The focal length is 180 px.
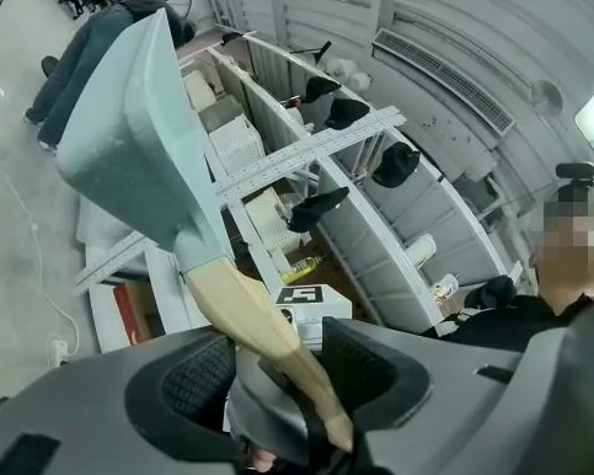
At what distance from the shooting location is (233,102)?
2.831 feet

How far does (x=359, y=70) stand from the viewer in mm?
1061

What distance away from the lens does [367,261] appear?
35.41 inches

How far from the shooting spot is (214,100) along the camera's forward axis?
894 mm

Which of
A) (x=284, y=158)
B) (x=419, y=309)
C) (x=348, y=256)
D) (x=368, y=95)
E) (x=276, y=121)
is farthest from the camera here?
(x=368, y=95)

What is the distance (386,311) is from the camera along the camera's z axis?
0.969 m

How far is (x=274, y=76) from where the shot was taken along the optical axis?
1453 mm

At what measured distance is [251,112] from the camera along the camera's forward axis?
128.3cm

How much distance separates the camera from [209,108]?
867 millimetres

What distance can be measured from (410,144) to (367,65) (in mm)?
1322

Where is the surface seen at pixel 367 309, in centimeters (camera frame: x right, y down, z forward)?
(47.3, 48.1, 117.8)

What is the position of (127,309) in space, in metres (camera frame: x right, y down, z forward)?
(-0.862, 0.386, 0.699)

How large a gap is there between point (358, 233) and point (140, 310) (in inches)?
46.33

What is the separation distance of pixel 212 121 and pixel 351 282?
4.334 ft

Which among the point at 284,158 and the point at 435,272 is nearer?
the point at 284,158

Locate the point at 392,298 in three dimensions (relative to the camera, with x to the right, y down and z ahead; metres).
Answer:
(0.458, 0.290, 0.823)

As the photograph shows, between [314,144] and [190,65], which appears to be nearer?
[314,144]

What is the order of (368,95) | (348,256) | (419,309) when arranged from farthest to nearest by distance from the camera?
(368,95), (348,256), (419,309)

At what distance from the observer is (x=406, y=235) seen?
1180mm

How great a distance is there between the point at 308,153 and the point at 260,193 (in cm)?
27.6

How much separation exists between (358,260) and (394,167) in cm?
51.9

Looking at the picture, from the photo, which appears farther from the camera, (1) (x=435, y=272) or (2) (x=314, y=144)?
(1) (x=435, y=272)

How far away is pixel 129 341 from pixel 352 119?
5.152ft
